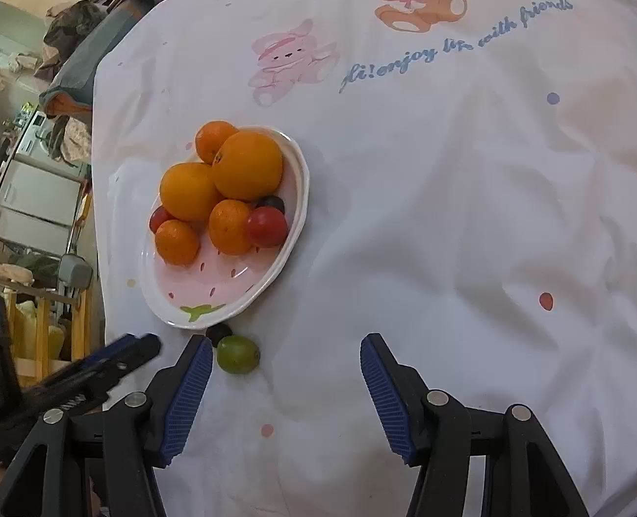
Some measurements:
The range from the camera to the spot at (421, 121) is 191 mm.
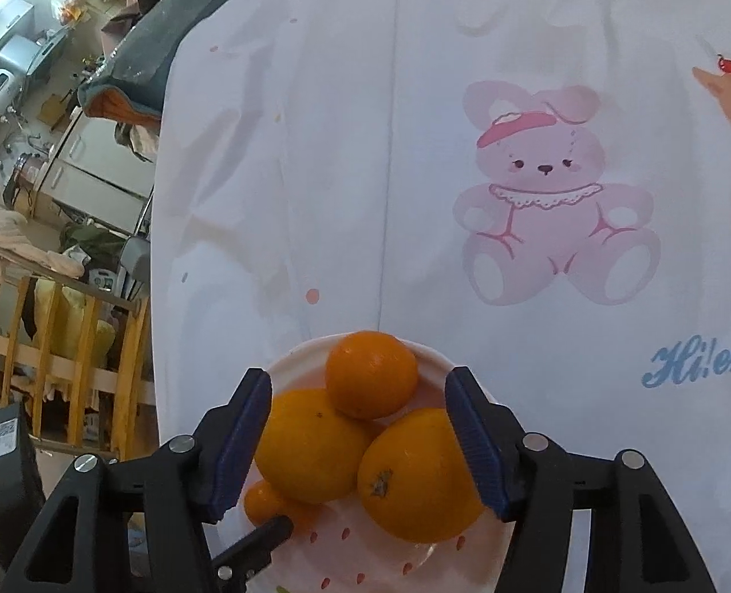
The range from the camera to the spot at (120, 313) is 1656 mm.
